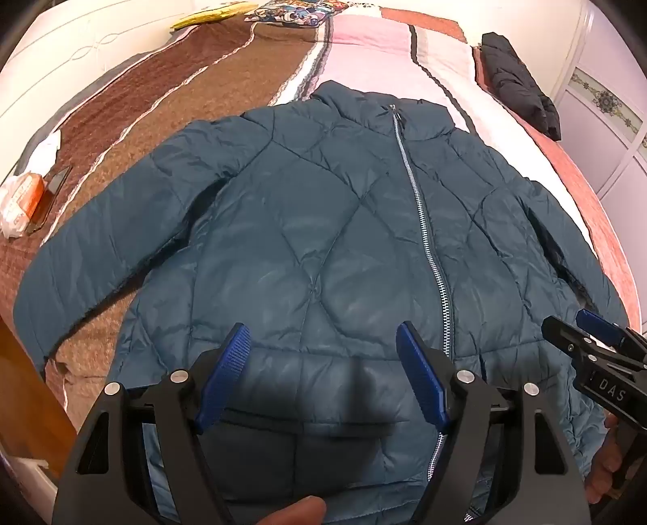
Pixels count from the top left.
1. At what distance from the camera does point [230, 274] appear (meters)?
The depth is 0.181 m.
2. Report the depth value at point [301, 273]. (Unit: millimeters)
It's roughly 184 mm from the lens.
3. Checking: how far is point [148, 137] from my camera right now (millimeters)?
Close to 304 mm.
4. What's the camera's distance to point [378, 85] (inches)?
Maybe 17.6 in.
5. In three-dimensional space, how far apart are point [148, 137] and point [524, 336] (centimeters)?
Close to 56.1 cm.
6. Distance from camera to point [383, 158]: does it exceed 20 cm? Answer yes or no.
yes
